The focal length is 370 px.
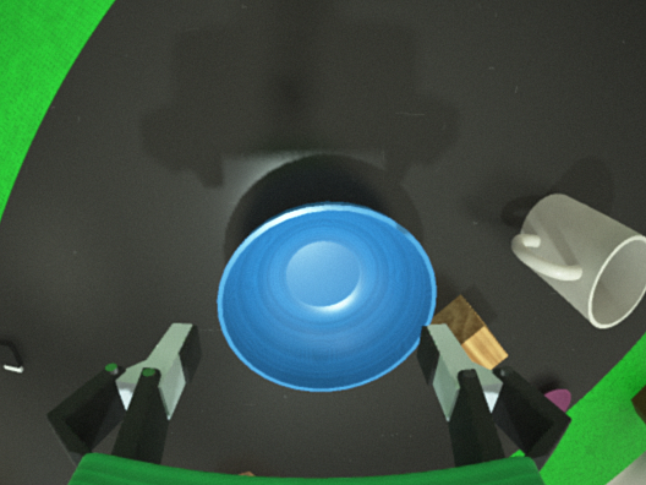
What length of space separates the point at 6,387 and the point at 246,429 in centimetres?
32.0

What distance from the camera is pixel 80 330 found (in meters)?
0.292

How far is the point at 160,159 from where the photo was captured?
0.792ft

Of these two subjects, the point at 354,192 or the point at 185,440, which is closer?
the point at 354,192

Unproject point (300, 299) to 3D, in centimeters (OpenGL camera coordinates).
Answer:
(-1.8, -4.5, -28.9)

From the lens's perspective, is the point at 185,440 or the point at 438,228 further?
the point at 185,440

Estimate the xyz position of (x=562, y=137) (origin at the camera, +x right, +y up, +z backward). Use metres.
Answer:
(0.202, 0.086, -0.258)

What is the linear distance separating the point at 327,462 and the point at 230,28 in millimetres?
444

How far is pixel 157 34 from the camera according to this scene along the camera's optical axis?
20.7 cm

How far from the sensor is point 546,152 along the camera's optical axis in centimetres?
26.2

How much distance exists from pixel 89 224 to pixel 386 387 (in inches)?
12.06

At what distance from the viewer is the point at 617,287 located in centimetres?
23.4

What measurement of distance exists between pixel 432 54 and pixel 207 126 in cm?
16.5

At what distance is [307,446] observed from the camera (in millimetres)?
371

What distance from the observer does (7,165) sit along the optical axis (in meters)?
0.971

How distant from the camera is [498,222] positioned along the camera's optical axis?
282 millimetres
